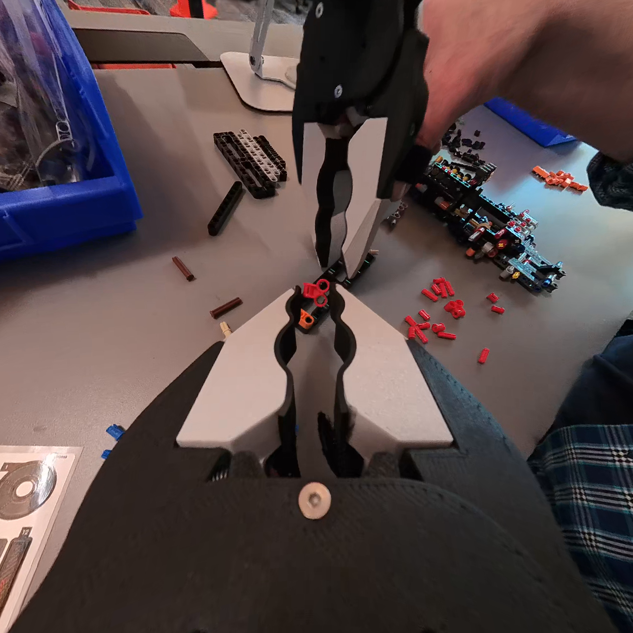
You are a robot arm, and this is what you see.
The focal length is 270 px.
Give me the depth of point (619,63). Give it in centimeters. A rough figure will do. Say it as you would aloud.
Fifteen centimetres.
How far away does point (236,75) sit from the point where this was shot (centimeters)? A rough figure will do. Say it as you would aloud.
Thirty-eight centimetres.
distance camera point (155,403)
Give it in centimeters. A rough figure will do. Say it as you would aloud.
Seven centimetres.
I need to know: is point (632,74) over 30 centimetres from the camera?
No.
